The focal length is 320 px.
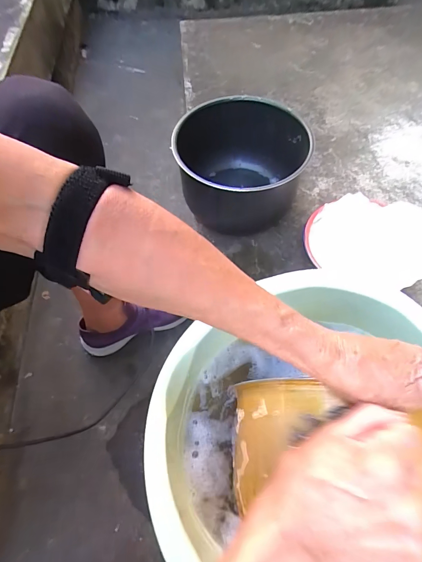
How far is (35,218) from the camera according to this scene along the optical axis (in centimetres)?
17.9

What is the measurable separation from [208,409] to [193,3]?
1.71 m

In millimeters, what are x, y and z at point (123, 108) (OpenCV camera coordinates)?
(-281, -548, 1064)

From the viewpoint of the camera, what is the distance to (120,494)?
53.3cm

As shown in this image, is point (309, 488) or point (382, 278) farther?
point (382, 278)

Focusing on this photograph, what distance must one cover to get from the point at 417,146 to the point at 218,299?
0.80 meters

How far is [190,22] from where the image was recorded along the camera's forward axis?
109.4 cm

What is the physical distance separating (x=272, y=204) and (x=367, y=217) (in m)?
0.16

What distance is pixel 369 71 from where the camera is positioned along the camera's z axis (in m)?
0.95

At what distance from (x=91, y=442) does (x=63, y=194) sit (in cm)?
53.4

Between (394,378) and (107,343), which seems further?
(107,343)

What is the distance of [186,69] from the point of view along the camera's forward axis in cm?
98.9

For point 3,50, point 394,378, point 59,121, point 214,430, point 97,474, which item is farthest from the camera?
point 3,50

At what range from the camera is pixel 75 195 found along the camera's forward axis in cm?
18.2

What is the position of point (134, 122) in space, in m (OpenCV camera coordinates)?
(-0.248, -0.504, 1.063)

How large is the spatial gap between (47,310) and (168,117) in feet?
2.45

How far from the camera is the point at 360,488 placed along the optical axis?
175mm

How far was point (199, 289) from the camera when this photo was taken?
20.9 cm

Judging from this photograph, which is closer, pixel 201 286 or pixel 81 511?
pixel 201 286

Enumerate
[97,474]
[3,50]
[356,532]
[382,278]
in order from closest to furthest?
1. [356,532]
2. [382,278]
3. [97,474]
4. [3,50]

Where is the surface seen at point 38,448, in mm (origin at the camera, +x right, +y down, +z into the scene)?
(-313, 305, 552)

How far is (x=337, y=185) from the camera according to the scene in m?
0.71

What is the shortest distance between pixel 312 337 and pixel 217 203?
1.356 feet
